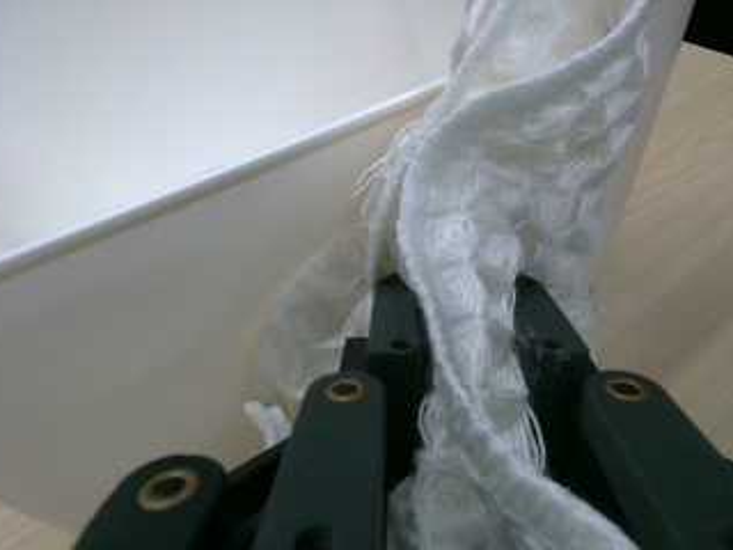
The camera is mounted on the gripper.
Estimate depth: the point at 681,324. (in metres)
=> 0.220 m.
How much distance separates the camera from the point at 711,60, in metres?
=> About 0.376 m from the camera.
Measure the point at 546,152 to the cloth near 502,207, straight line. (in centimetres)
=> Around 1.4 cm, point to point.
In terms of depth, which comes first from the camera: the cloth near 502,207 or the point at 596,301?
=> I'd say the cloth near 502,207.
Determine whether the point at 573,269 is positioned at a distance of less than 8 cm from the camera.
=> No.
